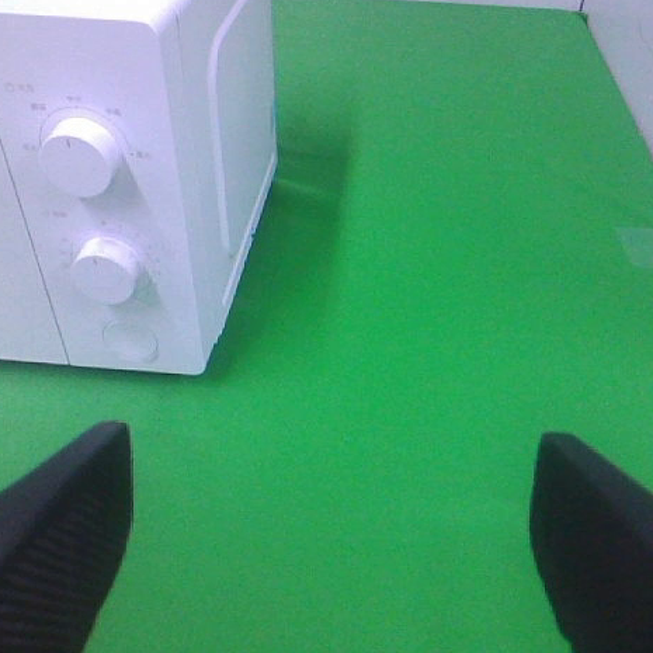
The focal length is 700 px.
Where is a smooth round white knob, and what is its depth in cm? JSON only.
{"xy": [79, 153], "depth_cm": 34.5}
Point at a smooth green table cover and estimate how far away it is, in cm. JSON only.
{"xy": [447, 304], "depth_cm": 55.2}
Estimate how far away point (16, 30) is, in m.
0.324
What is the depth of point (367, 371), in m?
0.495
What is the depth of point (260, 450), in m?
0.443
